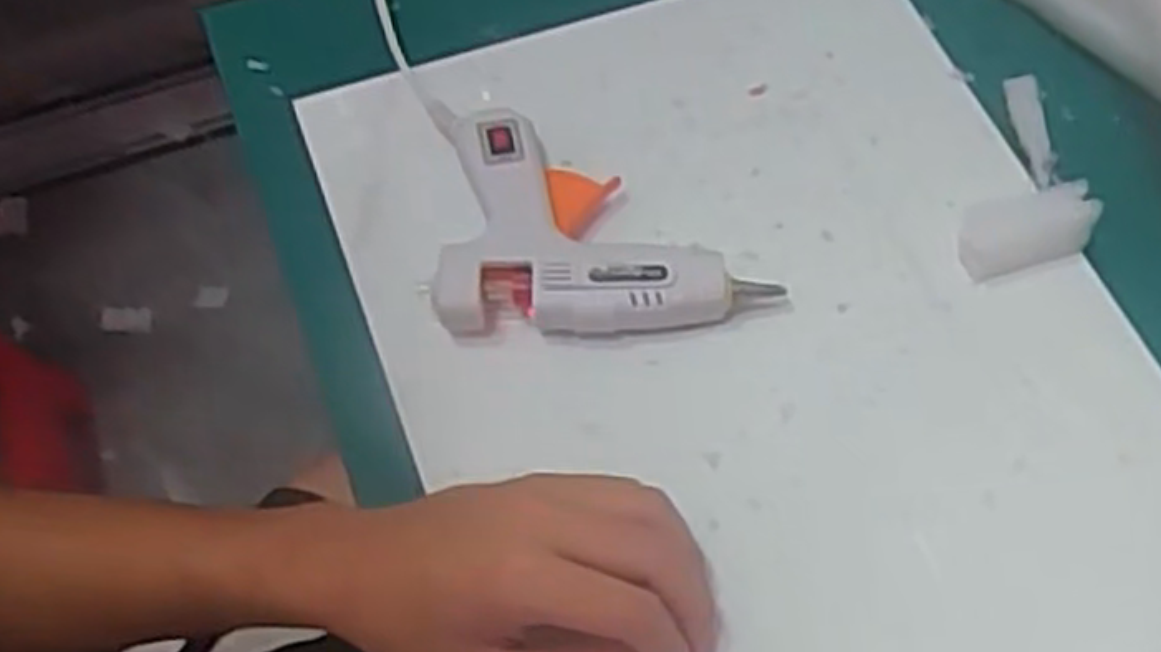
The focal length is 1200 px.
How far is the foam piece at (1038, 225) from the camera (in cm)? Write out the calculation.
Edge pixels: (957, 249), (1102, 209)
True size ≈ 6.5 cm
Apparent size = √((1102 - 957)² + (249 - 209)²) = 150 px
Distance from the camera = focal length · true size / apparent size = 1200 · 6.5 / 150 = 52.0 cm
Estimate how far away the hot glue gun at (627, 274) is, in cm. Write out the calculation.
Edge pixels: (430, 290), (786, 292)
True size ≈ 15.3 cm
Apparent size = √((786 - 430)² + (292 - 290)²) = 356 px
Distance from the camera = focal length · true size / apparent size = 1200 · 15.3 / 356 = 51.6 cm
